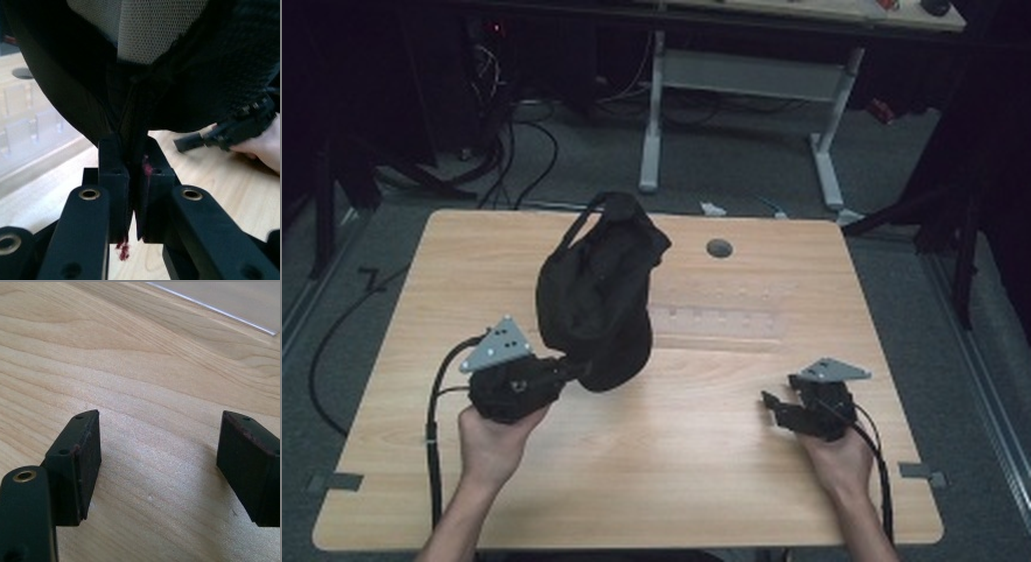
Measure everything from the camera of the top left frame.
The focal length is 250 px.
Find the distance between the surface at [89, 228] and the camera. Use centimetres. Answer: Around 6.0 cm.
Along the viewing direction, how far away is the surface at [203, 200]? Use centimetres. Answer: Around 7.7 cm.
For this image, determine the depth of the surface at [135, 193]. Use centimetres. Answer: Around 9.8 cm.
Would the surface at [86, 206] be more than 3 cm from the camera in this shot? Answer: Yes.
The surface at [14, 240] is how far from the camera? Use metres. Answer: Around 0.056 m.
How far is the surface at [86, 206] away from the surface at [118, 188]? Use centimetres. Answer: Around 1.7 cm.
